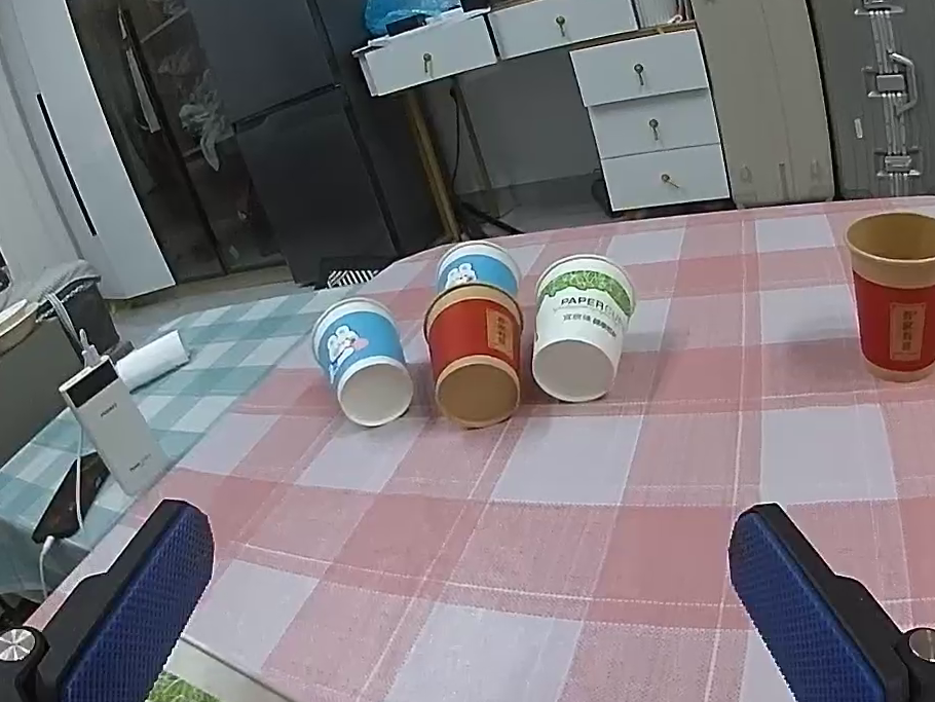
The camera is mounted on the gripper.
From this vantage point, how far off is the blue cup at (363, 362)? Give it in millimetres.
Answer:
About 437 mm.
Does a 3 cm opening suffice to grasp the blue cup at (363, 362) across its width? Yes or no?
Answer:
No.
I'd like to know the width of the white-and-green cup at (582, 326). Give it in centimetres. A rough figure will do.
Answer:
About 6 cm.
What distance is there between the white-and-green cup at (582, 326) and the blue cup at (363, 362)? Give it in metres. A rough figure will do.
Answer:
About 0.15 m.
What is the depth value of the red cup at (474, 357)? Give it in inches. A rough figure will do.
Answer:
About 16 in.
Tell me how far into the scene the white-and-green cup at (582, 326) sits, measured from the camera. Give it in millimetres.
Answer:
About 390 mm.
